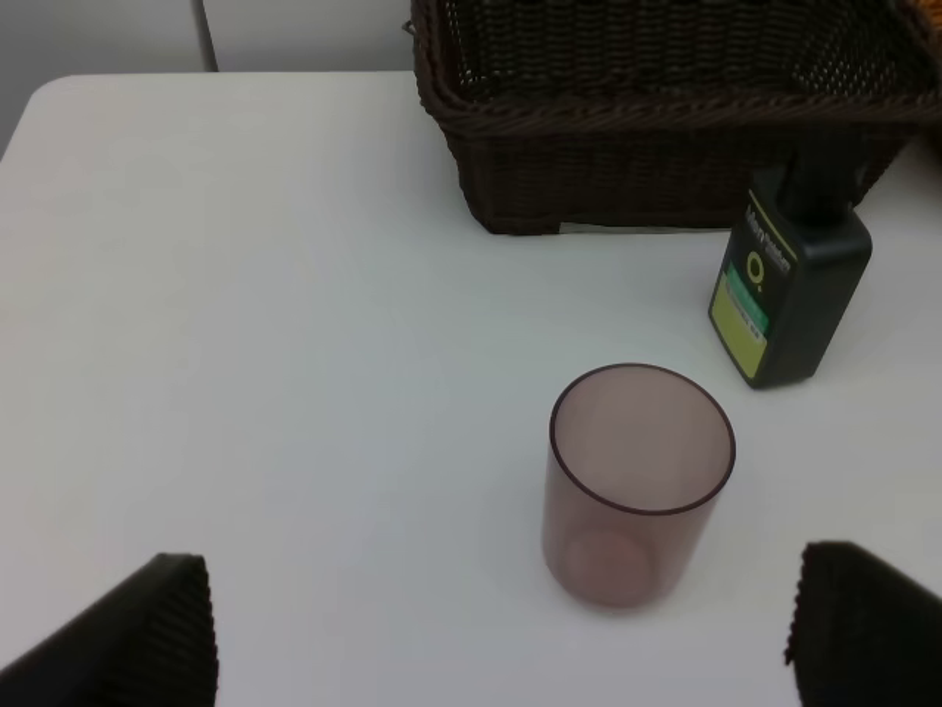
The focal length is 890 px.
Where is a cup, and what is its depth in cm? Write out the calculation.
Pixel: (642, 442)
Edges: (631, 605), (647, 366)
Span in the image = √((647 − 631)² + (605 − 366)²) = 240 px
Physical span ≈ 9.9 cm
Depth = focal length × physical span ÷ span in the image = 890 × 9.9 ÷ 240 = 36.7 cm
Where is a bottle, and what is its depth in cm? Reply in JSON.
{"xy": [799, 249], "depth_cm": 39.1}
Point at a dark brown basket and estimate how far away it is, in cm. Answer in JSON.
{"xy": [583, 111], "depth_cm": 45.2}
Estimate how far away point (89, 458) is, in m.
0.42
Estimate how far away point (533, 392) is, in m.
0.46
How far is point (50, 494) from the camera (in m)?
0.41
